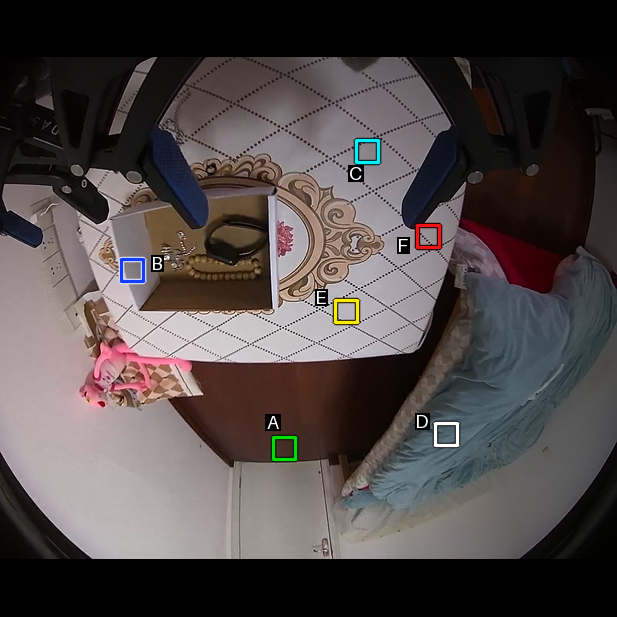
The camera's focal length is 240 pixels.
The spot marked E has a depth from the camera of thirty-five centimetres.
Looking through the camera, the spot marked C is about twenty-three centimetres away.
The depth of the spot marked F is twenty-nine centimetres.
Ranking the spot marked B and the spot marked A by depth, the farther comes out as the spot marked A.
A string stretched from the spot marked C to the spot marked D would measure sixty-six centimetres.
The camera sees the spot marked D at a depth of forty-seven centimetres.
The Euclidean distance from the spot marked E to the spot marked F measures sixteen centimetres.
